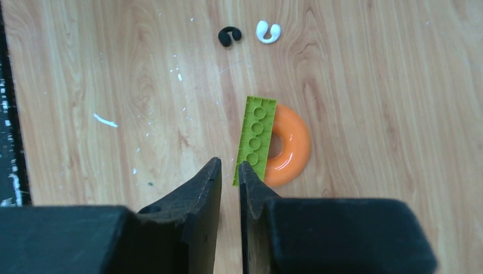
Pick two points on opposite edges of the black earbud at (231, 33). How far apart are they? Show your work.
Physical size ≈ 2.5 cm
Edge pixels: (219, 40), (238, 30)
Size in the image = √((238 - 219)² + (40 - 30)²) = 21 px
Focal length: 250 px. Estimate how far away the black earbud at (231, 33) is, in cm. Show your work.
Depth = focal length × physical size / size in the image = 250 × 2.5 / 21 = 29.8 cm
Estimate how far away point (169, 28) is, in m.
0.293
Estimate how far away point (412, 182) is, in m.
0.274
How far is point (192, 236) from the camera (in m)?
0.064
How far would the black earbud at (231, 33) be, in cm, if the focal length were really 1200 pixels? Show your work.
Depth = focal length × physical size / size in the image = 1200 × 2.5 / 21 = 142.9 cm
